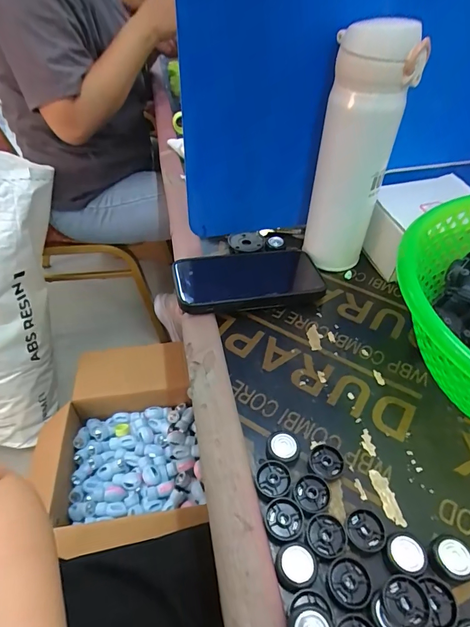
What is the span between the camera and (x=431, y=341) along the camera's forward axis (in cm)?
26.9

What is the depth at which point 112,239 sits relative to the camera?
94.8 cm

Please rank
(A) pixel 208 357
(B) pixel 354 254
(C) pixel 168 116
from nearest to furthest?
(A) pixel 208 357 → (B) pixel 354 254 → (C) pixel 168 116

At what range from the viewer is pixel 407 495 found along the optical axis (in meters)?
0.258

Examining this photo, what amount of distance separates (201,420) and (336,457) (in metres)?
0.100

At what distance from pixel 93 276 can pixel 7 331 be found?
0.900 ft

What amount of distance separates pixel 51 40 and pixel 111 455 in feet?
2.656

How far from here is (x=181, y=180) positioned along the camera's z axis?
528mm

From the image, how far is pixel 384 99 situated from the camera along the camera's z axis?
308 mm

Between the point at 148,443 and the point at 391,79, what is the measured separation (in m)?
0.853

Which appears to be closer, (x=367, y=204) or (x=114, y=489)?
(x=367, y=204)

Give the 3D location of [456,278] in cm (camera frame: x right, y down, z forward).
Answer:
(19.8, -3.1, 33.9)

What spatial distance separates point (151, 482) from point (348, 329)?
679 millimetres

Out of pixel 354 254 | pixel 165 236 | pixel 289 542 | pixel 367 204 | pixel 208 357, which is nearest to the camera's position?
pixel 289 542

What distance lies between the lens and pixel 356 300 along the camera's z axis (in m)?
0.389

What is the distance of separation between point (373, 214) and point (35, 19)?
580mm

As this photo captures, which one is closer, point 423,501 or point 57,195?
point 423,501

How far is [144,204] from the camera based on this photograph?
89.2 cm

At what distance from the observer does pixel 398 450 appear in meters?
0.280

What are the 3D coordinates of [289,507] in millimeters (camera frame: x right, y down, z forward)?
(35, 125, 244)

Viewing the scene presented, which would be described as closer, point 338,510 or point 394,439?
point 338,510

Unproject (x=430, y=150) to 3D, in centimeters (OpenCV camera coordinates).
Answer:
(22.3, -18.5, 43.2)

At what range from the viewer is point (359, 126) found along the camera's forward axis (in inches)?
12.91
